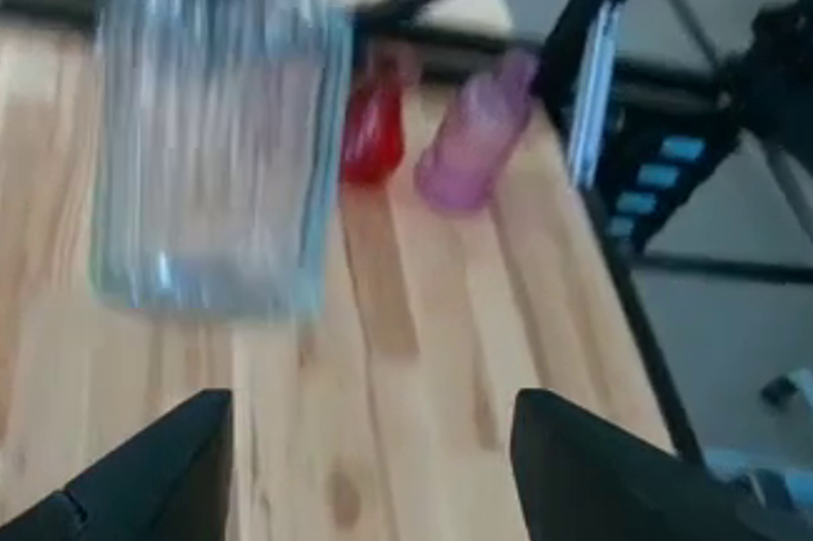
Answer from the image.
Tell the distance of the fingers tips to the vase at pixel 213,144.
Estimated at 93 mm.
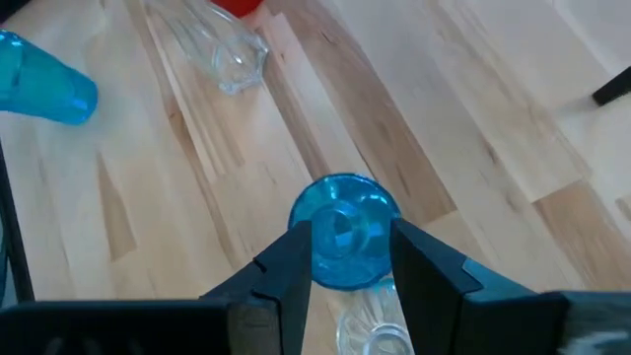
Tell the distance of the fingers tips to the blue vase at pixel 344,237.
Estimated at 50 mm.
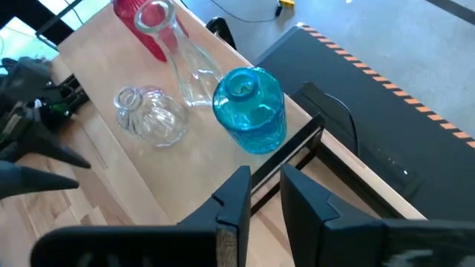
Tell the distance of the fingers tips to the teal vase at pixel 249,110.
Estimated at 94 mm.
